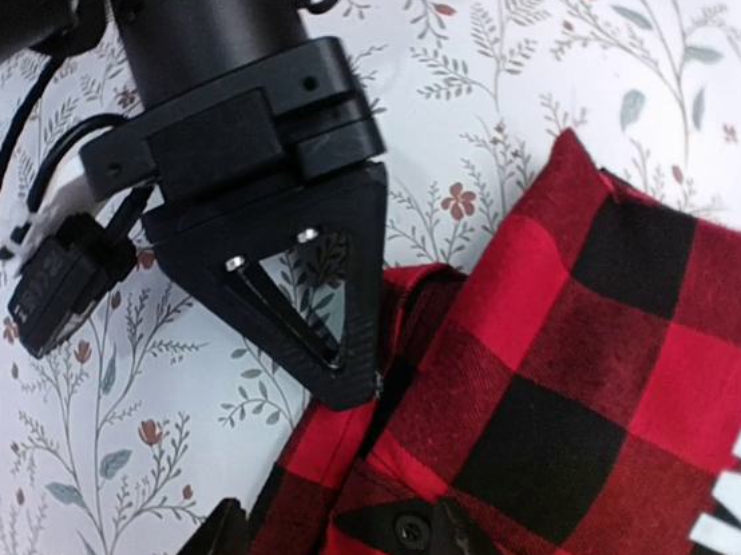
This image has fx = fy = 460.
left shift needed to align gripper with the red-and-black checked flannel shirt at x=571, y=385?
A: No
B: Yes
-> A
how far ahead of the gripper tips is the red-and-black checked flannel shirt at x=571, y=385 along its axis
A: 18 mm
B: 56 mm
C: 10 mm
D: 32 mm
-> D
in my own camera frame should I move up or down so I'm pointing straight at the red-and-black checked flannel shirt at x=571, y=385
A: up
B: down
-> A
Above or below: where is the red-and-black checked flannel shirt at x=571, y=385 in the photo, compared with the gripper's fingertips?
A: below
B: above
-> B
